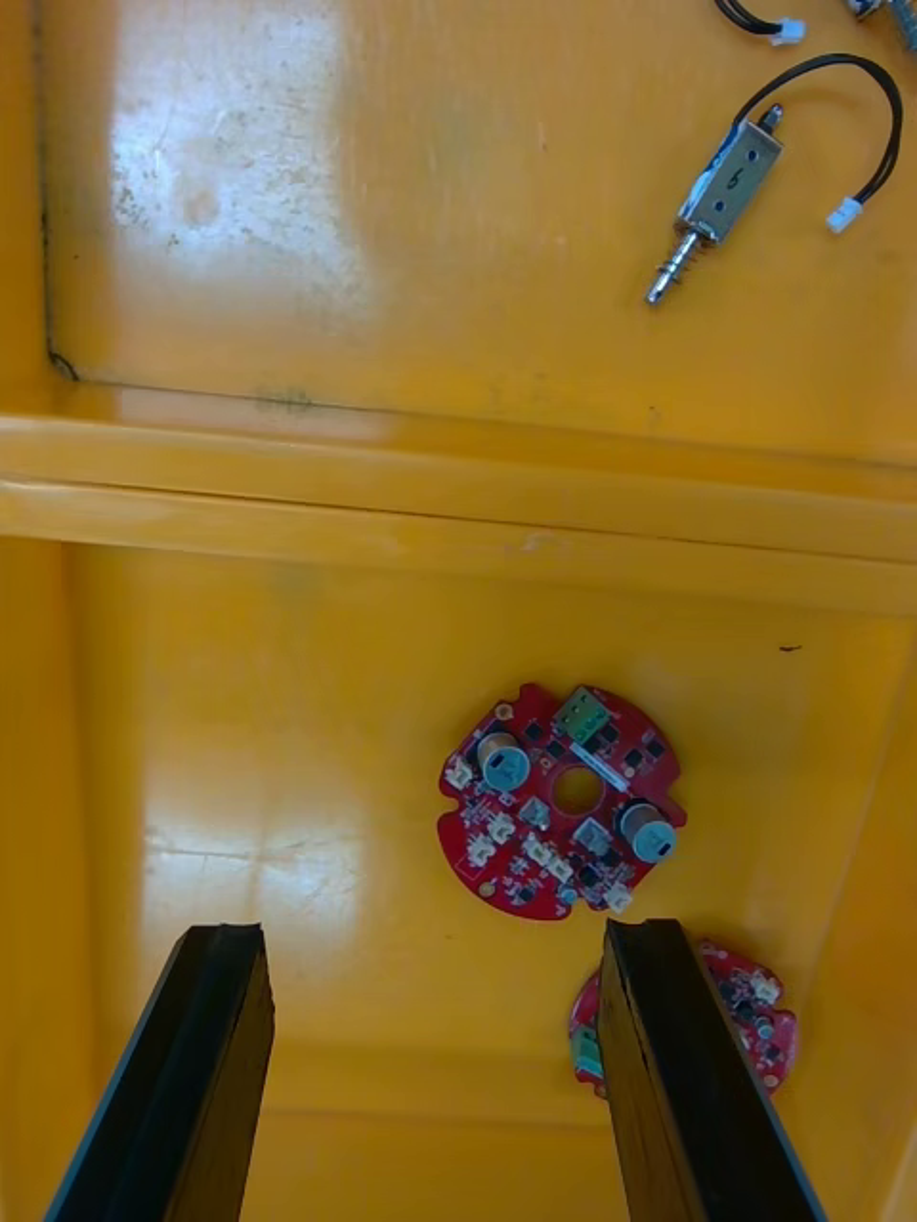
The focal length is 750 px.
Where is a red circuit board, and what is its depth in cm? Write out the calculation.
Position in the image: (524, 850)
Endpoints: (483, 900), (635, 706)
Apparent span = √((635 - 483)² + (900 - 706)²) = 246 px
Physical span ≈ 9.2 cm
Depth = focal length · physical span / apparent span = 750 · 9.2 / 246 = 28.0 cm
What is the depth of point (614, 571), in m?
0.193
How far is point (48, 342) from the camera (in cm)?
23.5
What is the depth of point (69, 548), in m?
0.255
